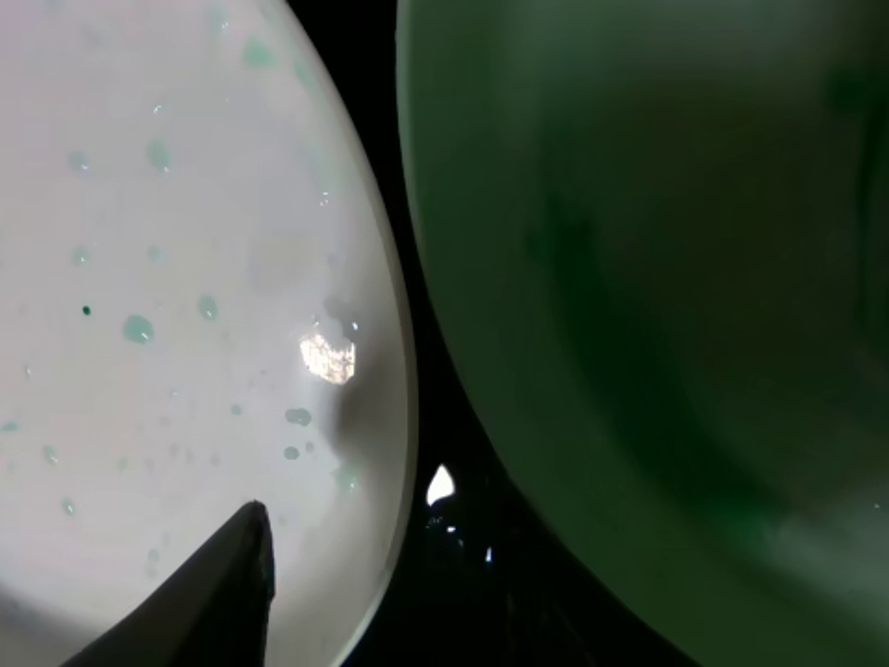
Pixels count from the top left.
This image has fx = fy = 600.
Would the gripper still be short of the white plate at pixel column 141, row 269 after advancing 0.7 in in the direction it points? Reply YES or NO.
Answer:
YES
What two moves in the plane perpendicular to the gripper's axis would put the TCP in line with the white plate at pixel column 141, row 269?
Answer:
It's 1.6 in to the left and 1.5 in up in the gripper's frame.
